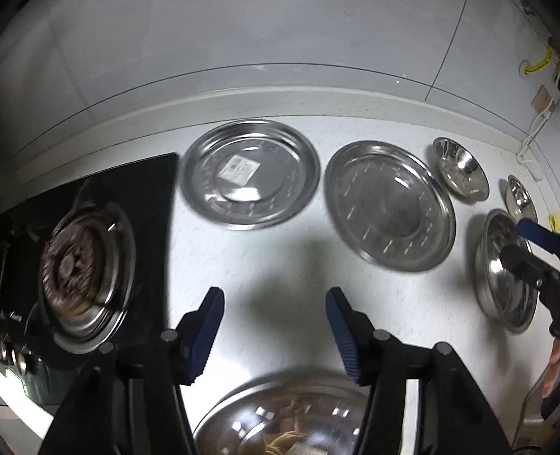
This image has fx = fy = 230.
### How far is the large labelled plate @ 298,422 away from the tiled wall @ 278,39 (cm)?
I get 41.8 cm.

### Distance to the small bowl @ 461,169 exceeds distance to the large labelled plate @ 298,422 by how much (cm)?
Something like 13.3 cm.

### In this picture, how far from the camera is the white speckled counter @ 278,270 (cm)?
Depth: 21.7 cm.

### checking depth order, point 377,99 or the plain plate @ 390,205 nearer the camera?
The plain plate @ 390,205 sits closer.

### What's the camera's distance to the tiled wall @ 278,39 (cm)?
21.3 cm from the camera.

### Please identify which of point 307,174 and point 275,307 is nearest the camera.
Point 275,307 is nearer.

